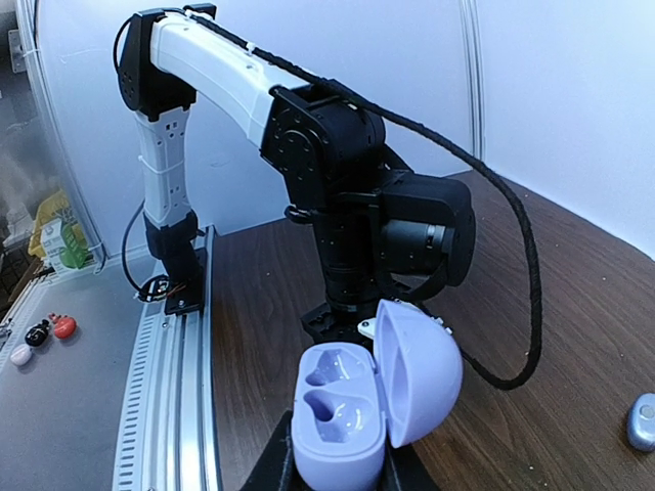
[INFO] camera range to the point at column 216, row 369: 40.2cm
[INFO] camera range to the point at column 70, row 172: 60.9cm
[INFO] camera range to the point at column 148, row 120: 35.2cm
